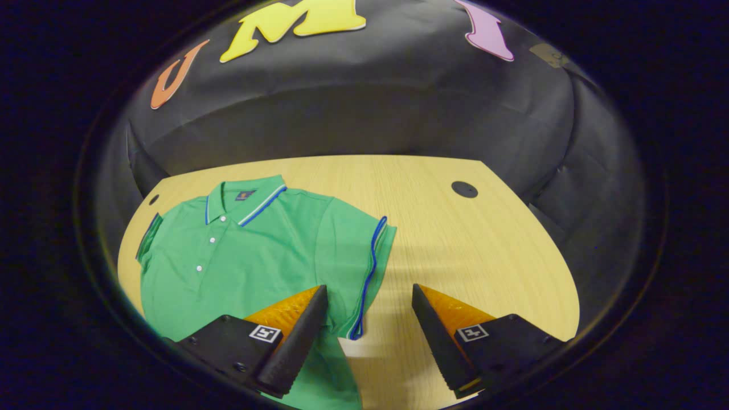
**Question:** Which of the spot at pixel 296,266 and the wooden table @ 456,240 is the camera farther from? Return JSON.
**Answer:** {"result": "wooden table @ 456,240"}

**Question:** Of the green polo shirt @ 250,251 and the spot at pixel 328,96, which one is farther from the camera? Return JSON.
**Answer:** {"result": "spot at pixel 328,96"}

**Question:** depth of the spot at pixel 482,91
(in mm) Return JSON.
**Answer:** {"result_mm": 258}

